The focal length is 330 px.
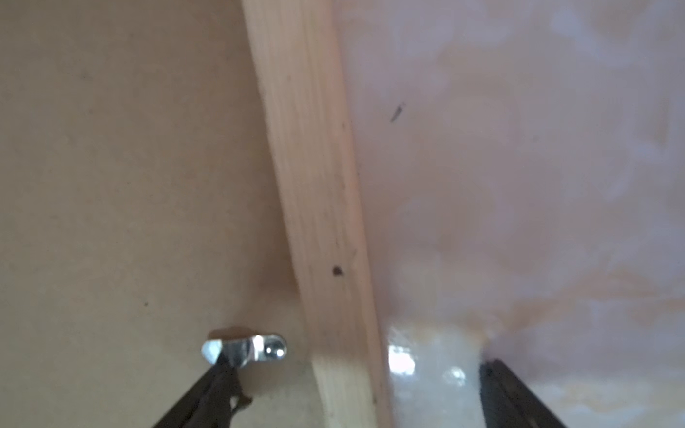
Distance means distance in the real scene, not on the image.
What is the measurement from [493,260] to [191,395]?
82 millimetres

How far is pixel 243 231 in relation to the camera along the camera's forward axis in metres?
0.095

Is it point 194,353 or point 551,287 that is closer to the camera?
point 551,287

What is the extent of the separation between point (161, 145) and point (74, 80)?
27mm

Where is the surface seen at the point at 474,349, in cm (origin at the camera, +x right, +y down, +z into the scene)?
(3.9, 3.7, 9.6)

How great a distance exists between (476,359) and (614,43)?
0.273ft

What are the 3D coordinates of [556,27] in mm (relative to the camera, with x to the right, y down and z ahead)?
(48, -39, 70)

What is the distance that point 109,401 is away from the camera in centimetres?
12.3

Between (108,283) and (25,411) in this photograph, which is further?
(25,411)

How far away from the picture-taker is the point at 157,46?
0.082 m

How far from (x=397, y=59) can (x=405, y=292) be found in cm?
5.9

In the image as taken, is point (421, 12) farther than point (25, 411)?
No

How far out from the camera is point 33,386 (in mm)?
126

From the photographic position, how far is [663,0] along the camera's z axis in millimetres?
65

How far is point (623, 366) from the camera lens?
91 millimetres

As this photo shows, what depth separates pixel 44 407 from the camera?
0.421 feet

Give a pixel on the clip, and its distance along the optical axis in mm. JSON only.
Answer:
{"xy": [244, 350], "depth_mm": 107}

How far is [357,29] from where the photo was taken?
7.5 cm
